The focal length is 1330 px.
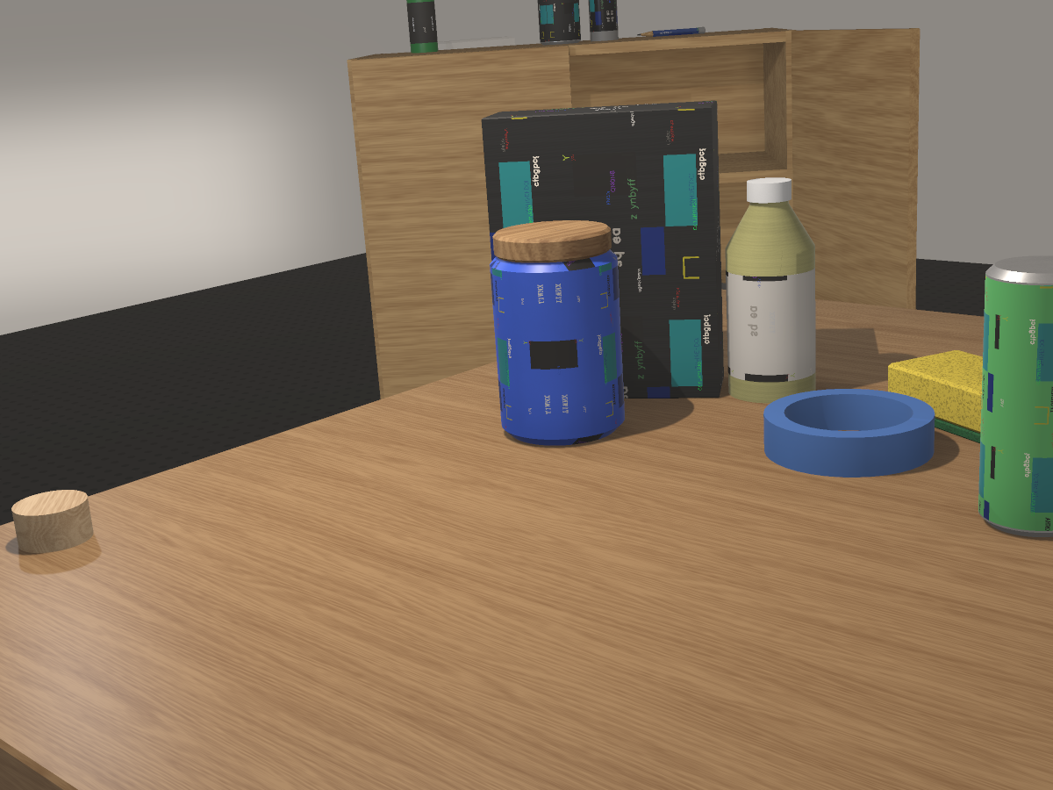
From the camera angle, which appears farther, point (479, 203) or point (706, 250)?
point (479, 203)

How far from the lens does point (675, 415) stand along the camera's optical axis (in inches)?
35.39

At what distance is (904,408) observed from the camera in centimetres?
81.2

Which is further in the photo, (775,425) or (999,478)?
(775,425)

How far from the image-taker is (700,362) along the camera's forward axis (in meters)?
0.926

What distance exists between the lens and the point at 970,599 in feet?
1.969

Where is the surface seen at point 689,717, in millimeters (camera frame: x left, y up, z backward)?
(-64, -126, -517)

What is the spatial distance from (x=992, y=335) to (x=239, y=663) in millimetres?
391

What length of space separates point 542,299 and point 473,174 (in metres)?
1.259

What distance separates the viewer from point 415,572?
2.201 ft

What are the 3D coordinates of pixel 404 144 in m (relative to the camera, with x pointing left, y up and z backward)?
(0.188, 0.385, -2.037)

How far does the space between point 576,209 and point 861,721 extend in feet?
1.601

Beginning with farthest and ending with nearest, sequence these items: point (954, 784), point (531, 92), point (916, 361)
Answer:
1. point (531, 92)
2. point (916, 361)
3. point (954, 784)

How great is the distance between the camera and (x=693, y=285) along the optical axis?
0.912 metres

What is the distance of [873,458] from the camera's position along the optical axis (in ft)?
2.486

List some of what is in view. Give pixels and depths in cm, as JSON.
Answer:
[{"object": "jar", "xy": [557, 332], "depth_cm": 82.6}, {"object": "cylinder", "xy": [53, 520], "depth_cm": 72.7}]

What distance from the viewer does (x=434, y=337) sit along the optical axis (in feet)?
6.956

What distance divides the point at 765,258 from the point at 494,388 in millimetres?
231
